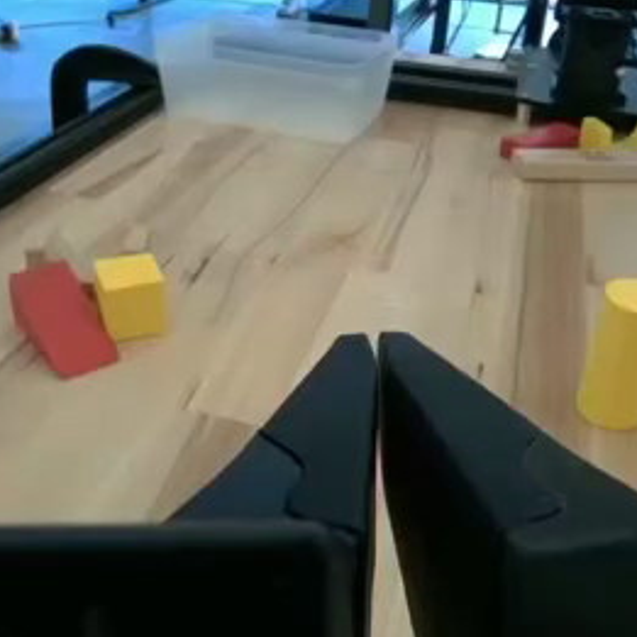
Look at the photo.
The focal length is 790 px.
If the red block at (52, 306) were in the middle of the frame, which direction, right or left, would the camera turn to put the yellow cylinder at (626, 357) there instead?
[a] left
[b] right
[b] right
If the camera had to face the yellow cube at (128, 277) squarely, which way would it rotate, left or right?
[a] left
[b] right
[a] left
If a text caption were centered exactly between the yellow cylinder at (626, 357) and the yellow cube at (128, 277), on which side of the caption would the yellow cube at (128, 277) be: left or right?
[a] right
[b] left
[b] left
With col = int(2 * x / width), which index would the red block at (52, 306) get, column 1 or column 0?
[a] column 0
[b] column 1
[a] column 0
